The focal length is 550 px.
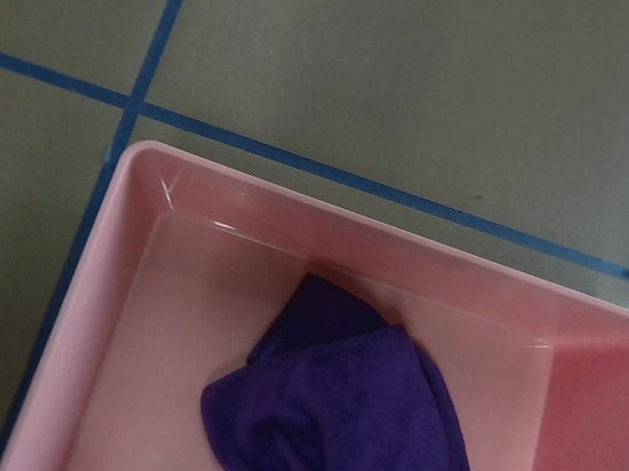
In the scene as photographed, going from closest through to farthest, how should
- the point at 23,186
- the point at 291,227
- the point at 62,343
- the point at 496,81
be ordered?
the point at 62,343
the point at 291,227
the point at 23,186
the point at 496,81

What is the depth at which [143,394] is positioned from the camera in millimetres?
351

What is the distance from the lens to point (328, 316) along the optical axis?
1.201 feet

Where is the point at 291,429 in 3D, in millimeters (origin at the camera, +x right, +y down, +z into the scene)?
(-14, 124, 346)

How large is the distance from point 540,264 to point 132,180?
30.5cm

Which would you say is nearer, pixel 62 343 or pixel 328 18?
pixel 62 343

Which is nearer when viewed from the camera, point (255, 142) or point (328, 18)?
point (255, 142)

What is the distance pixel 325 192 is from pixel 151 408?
0.189 m

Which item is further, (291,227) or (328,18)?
(328,18)

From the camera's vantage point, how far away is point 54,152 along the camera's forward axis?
37.3 centimetres

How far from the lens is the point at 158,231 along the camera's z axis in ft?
1.220

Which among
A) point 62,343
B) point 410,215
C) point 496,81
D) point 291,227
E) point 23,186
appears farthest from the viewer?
point 496,81

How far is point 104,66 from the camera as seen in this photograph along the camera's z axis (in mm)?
391

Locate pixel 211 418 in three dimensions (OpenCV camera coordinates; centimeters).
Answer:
(-6.6, 11.6, 34.7)

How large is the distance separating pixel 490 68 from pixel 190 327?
31.0cm

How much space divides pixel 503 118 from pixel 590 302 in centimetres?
18.5

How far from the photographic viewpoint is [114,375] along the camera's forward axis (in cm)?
35.0

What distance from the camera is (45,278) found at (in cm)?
35.7

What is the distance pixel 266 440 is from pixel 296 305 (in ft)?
0.291

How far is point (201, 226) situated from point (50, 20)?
0.590 ft

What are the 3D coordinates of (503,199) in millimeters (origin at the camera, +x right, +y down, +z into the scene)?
(147, -28, 428)

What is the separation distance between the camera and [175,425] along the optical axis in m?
0.350

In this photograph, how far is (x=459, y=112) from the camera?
0.435 m
